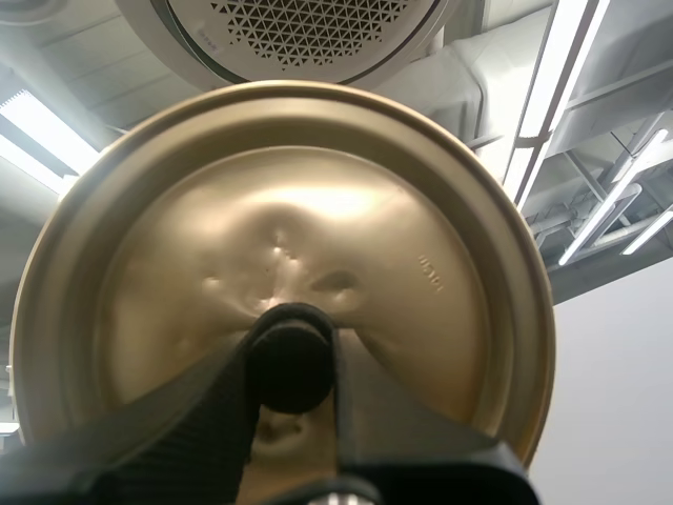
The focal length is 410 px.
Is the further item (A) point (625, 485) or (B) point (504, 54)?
(B) point (504, 54)

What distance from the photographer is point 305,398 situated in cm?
12.0

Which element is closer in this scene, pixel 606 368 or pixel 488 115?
pixel 606 368

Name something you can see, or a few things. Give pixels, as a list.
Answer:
- lid [442,242]

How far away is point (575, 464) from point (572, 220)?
530.0 centimetres

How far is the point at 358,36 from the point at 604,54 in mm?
1666

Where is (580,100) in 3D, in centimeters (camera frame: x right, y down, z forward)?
(143.1, -91.2, 244.7)

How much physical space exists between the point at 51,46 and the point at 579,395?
2372 mm

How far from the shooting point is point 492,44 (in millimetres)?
2111

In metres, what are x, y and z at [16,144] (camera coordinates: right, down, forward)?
(-1.146, -0.373, 1.415)

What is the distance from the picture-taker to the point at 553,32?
165.1 centimetres

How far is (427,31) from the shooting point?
1.247 metres

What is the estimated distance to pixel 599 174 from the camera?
4225 millimetres

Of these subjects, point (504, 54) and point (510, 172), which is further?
point (510, 172)

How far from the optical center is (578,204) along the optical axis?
4871 millimetres

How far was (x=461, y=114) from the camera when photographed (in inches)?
92.48

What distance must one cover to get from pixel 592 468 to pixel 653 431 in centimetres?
6.7

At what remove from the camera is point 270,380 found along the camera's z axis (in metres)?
0.119
